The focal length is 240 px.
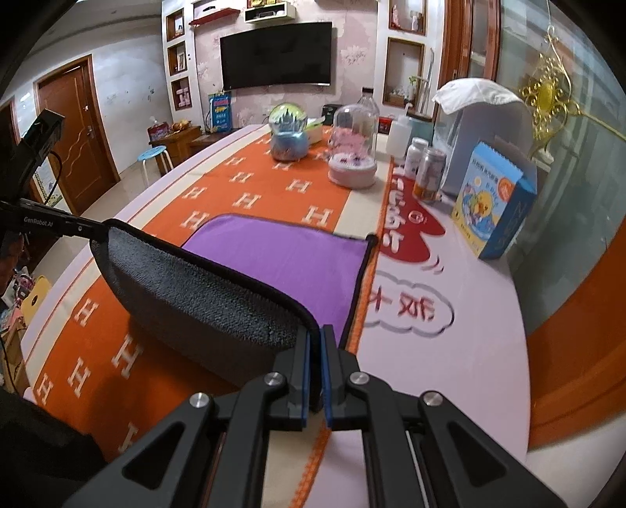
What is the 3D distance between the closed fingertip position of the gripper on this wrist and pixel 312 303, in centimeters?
15.4

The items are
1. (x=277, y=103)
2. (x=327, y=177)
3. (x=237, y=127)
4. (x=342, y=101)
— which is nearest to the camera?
(x=327, y=177)

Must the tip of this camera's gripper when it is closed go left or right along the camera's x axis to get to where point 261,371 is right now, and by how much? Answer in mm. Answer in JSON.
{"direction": "left", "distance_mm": 37}

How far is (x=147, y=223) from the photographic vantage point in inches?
16.11

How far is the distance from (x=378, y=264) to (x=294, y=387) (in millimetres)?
286

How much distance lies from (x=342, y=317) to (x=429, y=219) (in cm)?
28.8

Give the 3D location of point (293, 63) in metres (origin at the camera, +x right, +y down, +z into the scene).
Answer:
(-0.181, -1.778, 1.514)

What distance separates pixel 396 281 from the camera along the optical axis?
315mm

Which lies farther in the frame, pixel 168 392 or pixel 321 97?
pixel 321 97

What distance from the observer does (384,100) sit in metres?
1.556

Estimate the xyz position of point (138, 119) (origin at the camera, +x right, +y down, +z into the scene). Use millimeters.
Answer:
(-2700, -2288, 2385)

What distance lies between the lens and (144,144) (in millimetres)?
2725

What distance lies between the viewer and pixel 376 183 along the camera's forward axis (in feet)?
1.644

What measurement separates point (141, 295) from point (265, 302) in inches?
5.06

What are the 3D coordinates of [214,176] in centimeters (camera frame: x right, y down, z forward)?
(-25.2, -23.0, 53.3)

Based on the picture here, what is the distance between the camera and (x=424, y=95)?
1369mm

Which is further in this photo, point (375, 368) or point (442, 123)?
point (442, 123)

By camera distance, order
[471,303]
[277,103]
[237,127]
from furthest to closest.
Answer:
[237,127] > [277,103] > [471,303]

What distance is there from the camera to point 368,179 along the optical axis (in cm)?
47.3

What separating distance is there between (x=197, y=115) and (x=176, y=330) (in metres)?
2.820

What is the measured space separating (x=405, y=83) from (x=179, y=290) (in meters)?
2.146

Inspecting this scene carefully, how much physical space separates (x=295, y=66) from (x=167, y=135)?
59.55 inches

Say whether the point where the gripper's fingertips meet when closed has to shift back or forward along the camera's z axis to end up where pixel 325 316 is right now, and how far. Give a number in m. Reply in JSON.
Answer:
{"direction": "forward", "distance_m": 0.141}

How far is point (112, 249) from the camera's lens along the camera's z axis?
0.172m

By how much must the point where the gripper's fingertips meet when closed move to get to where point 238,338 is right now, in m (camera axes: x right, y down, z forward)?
(-0.047, 0.007, 0.008)

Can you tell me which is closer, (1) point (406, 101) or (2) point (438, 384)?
(2) point (438, 384)

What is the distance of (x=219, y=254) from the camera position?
0.339 meters
